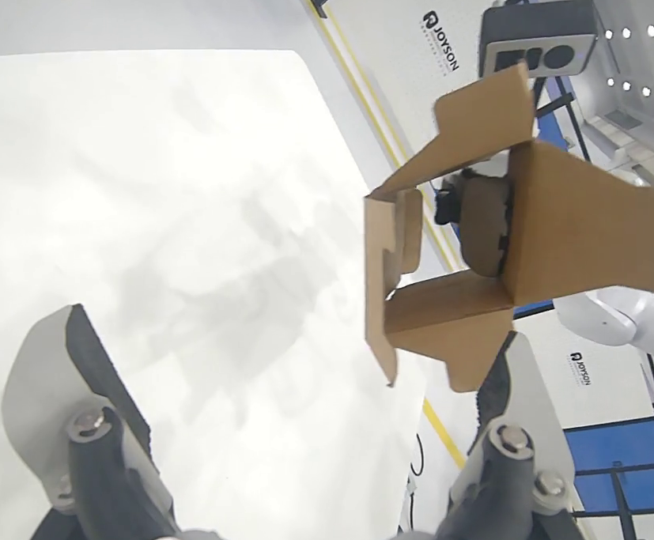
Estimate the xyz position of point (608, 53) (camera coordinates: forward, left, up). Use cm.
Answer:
(556.7, -396.4, 305.7)

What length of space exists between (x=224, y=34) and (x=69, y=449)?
2024mm

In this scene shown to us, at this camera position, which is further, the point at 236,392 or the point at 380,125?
the point at 380,125

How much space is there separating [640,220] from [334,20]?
331.2 centimetres

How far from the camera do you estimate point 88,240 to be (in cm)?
25.2

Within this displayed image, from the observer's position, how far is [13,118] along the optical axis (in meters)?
0.24

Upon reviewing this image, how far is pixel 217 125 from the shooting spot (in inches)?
16.44

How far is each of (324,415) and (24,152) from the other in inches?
13.60

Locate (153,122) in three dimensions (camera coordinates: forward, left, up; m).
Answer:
(0.343, 0.154, 0.132)

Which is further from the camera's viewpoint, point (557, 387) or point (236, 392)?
point (557, 387)

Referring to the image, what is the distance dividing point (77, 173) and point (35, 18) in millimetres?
1116

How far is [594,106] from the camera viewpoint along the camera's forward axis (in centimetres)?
586.4

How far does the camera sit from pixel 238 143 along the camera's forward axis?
440 mm

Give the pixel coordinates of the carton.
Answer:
[507,240]

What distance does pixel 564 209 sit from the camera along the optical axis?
161 mm

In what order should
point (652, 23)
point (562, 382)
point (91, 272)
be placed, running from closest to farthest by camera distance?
1. point (91, 272)
2. point (562, 382)
3. point (652, 23)

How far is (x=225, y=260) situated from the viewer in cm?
35.6

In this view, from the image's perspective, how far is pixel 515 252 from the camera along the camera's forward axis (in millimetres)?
188
